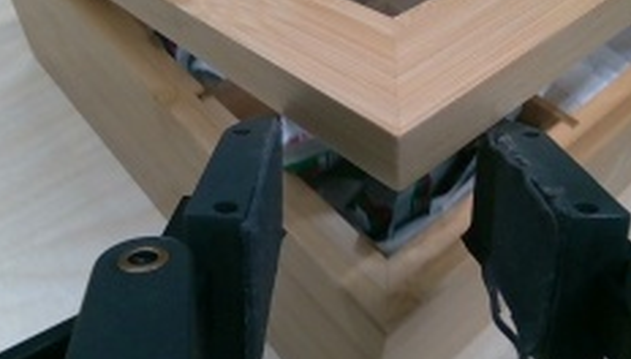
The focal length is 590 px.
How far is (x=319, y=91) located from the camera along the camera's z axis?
87 mm

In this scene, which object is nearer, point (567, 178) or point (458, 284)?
point (567, 178)

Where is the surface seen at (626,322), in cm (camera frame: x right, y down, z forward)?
(3.6, 1.6, 6.8)

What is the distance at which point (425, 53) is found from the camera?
3.60 inches

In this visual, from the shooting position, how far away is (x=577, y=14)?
9.7 centimetres

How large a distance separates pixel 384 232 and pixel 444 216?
0.015 metres

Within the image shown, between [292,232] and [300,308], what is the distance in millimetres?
28

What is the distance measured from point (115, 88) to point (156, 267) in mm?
137

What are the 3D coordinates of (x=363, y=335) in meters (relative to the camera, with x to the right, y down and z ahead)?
(0.010, 0.033, 0.128)

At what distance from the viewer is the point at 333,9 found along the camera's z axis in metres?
0.105

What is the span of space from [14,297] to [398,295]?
0.471 feet

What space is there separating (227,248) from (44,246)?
0.167 meters

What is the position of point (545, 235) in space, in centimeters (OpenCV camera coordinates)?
(2.8, 0.7, 7.3)

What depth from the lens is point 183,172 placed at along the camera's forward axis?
0.568 feet

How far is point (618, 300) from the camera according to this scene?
7.0 cm

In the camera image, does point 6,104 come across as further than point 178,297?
Yes

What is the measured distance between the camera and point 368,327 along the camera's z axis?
12.4 centimetres

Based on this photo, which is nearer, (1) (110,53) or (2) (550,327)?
(2) (550,327)

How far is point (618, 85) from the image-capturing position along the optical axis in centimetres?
16.5

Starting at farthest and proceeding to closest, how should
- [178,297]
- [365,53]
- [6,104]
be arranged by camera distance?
1. [6,104]
2. [365,53]
3. [178,297]

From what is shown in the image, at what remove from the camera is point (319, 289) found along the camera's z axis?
0.134 meters

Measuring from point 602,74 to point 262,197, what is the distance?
5.12 inches

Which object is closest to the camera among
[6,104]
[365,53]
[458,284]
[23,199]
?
[365,53]
